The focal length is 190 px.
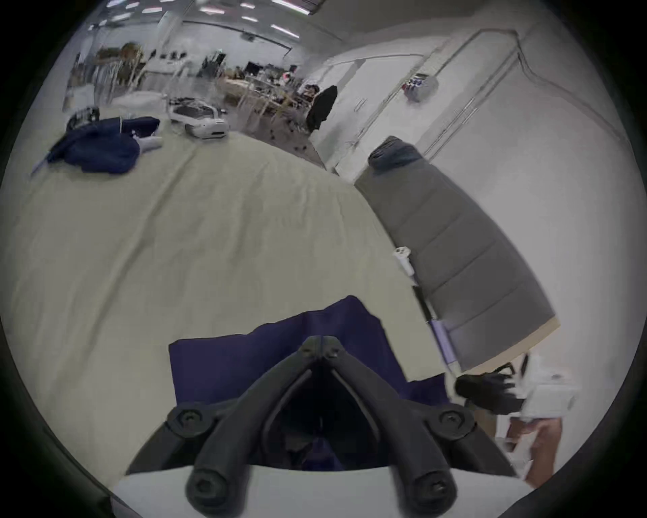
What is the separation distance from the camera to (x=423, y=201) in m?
0.713

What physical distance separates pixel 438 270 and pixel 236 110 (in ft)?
13.749

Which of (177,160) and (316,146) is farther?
(316,146)

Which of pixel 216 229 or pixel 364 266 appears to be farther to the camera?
pixel 364 266

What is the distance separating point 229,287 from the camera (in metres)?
0.282

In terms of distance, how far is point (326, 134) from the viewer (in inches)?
121.92

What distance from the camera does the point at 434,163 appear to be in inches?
66.15

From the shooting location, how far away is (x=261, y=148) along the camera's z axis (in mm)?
735

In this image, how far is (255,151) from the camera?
0.679 m

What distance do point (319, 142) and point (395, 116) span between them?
1.872 m

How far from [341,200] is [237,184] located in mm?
457

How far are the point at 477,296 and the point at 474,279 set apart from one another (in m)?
0.058

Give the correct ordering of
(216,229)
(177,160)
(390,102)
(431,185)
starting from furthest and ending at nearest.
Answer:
(390,102) → (431,185) → (177,160) → (216,229)

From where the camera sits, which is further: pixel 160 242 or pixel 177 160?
pixel 177 160

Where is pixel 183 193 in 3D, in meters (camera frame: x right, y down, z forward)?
(-0.308, -0.145, 0.332)

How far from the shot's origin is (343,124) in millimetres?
2655

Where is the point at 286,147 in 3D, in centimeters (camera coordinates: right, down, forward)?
(-55.6, -168.0, 253.3)

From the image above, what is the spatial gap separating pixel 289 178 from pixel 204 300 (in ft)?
1.827

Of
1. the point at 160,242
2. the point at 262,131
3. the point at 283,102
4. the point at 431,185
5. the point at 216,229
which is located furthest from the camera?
the point at 283,102

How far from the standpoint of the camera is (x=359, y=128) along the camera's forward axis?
2.261m

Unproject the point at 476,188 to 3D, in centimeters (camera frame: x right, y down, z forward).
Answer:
(157.6, -73.9, 147.9)

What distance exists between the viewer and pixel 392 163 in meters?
0.837

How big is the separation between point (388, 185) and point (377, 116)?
1.894m
